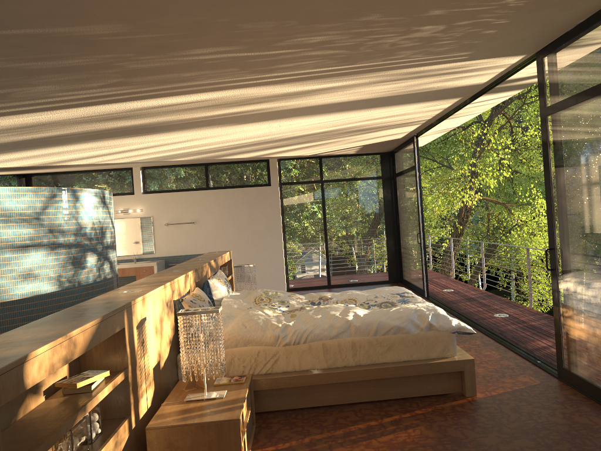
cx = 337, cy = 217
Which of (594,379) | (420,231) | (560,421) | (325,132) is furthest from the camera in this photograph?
(420,231)

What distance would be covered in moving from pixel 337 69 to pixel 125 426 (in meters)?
2.24

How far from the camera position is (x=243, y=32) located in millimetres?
2179

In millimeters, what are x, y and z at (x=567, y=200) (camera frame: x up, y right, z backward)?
(121, 1618, -3643)

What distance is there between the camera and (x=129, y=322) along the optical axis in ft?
8.90

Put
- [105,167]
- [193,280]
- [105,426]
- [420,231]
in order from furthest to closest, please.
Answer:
[420,231], [105,167], [193,280], [105,426]

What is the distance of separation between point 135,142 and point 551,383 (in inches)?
141

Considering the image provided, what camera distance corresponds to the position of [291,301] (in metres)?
4.61

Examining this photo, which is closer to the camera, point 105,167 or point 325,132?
point 325,132

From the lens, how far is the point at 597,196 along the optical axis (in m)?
3.28

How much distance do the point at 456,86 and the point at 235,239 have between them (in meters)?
5.92

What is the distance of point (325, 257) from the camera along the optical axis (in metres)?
9.74

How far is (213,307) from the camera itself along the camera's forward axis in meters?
3.11

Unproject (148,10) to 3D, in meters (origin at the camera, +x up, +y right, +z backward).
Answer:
(0.71, -0.65, -1.78)

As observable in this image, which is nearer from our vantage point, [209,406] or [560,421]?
[209,406]

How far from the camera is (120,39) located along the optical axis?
1960mm

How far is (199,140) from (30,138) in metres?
1.43

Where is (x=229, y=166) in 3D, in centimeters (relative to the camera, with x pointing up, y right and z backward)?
(95, -198, -957)

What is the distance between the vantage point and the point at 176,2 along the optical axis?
1765 mm

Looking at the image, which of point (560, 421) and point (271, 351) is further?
point (271, 351)

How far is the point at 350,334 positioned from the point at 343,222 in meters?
6.05

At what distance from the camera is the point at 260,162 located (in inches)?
379

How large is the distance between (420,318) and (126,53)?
8.77ft
